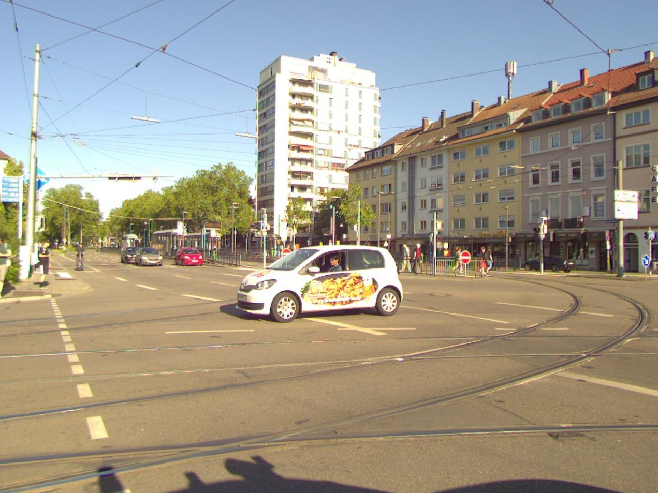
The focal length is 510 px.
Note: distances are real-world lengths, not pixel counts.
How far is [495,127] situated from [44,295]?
2147 inches

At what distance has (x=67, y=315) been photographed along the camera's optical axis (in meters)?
9.51

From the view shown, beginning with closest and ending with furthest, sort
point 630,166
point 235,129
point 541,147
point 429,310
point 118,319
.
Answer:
point 118,319
point 429,310
point 235,129
point 630,166
point 541,147

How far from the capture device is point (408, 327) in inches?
367

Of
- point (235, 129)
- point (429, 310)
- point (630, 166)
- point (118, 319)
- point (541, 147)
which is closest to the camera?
point (118, 319)

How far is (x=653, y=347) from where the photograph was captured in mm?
8055

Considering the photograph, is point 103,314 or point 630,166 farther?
point 630,166

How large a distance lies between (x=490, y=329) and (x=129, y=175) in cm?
2674

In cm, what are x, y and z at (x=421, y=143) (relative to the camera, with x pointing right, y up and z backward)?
(1239, 1350, -7067)

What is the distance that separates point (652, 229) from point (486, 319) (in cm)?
3732

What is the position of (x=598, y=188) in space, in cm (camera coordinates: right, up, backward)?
(2488, 527, -5028)

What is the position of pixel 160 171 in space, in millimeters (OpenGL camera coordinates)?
(-10766, 4583, -31389)

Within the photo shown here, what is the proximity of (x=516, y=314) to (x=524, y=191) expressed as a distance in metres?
49.2

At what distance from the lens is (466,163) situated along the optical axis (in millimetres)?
63922

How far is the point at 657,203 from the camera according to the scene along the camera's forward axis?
45.9 m

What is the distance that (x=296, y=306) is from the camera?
395 inches

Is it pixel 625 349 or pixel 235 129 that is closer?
pixel 625 349

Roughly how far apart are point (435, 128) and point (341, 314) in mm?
66458

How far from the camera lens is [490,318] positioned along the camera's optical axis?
1066 cm

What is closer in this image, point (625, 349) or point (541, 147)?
point (625, 349)

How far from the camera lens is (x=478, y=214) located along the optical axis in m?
62.4

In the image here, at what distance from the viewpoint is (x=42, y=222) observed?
28.1 meters

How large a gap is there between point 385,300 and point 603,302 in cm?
657
